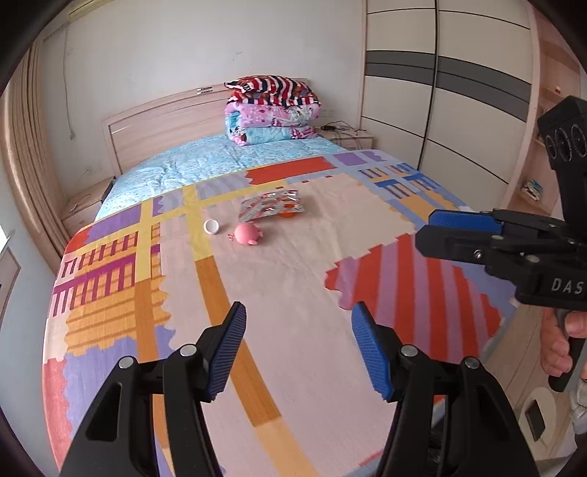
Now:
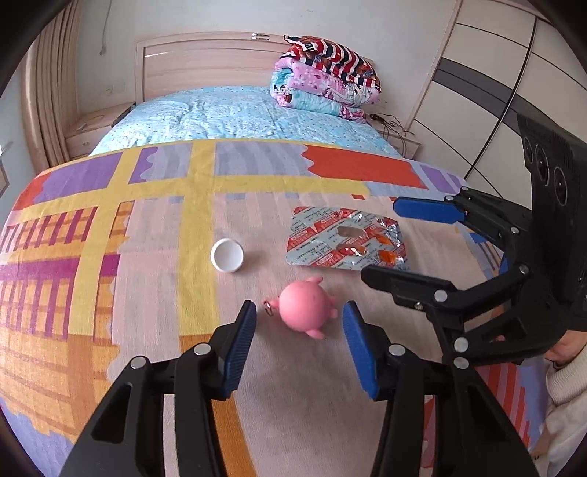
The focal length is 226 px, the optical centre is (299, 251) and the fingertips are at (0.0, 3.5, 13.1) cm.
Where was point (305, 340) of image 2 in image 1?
[250, 247]
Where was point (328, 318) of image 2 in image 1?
[259, 236]
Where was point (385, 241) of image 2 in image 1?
[288, 200]
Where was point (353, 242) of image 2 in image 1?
[269, 205]
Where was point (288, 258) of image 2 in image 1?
[239, 220]
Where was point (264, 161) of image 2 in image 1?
[223, 186]
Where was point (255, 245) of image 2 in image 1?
[224, 222]
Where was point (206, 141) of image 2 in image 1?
[189, 186]
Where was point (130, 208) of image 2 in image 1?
[158, 226]
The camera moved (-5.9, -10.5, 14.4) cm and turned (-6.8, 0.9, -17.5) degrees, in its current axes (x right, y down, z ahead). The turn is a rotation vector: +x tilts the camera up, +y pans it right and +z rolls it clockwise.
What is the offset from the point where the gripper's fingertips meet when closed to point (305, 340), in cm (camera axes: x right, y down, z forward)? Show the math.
In image 1: (250, 247)
Lens distortion: small
Without the rotation = (250, 247) rotated by (6.8, -0.9, 17.5) degrees = (253, 205)
Parallax in y = 205 - 340 = -135 px
Pixels from centre = 205 - 251 = -46 px
Depth = (focal length × move down - pixels from centre × move ahead) / parallax = (226 × (-10.5) - (-46) × 14.4) / (-135) = (-2373 - (-662.4)) / (-135) = -1710.6 / (-135) = 12.7 cm
Right of the camera ≈ 0.3 cm
Down from the camera ≈ 5.3 cm
Offset = (right, down, depth) - fingertips = (0.3, 5.3, 12.7) - (0.0, 3.5, 13.1) = (0.3, 1.8, -0.4) cm
Between the fingers? maybe
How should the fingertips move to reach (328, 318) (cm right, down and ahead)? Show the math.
In image 1: (259, 236)
Lens distortion: small
Without the rotation = (259, 236) rotated by (6.8, -0.9, 17.5) degrees = (265, 197)
Parallax in y = 197 - 318 = -121 px
Pixels from centre = 197 - 251 = -54 px
Depth = (focal length × move down - pixels from centre × move ahead) / parallax = (226 × (-10.5) - (-54) × 14.4) / (-121) = (-2373 - (-777.6)) / (-121) = -1595.4 / (-121) = 13.2 cm
Right of the camera ≈ 1.7 cm
Down from the camera ≈ 4.1 cm
Offset = (right, down, depth) - fingertips = (1.7, 4.1, 13.2) - (0.0, 3.5, 13.1) = (1.7, 0.6, 0.1) cm
Between the fingers? yes
